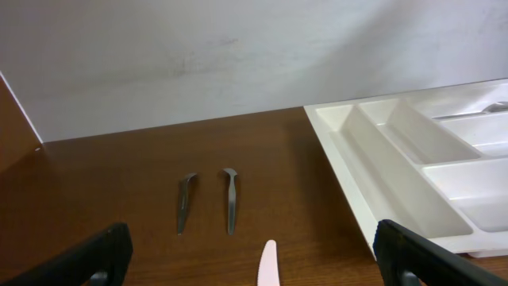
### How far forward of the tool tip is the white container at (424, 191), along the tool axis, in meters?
0.164 meters ahead.

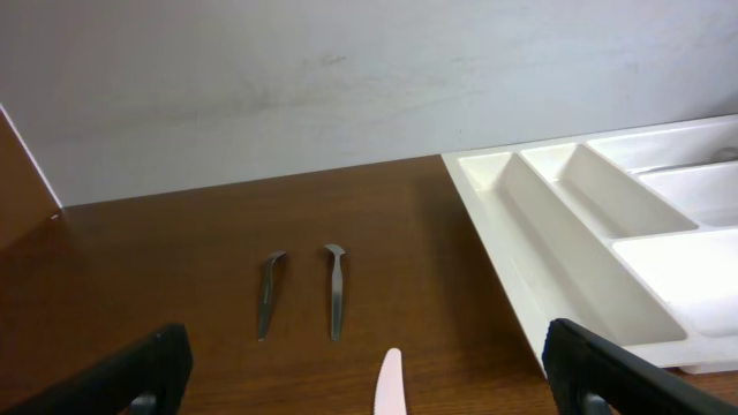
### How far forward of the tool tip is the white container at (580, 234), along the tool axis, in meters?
0.216 meters ahead.

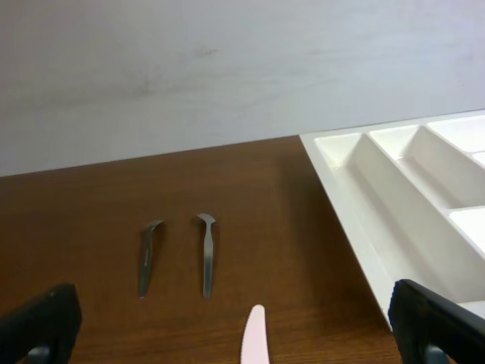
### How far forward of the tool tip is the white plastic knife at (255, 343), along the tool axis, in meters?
0.111 meters ahead.

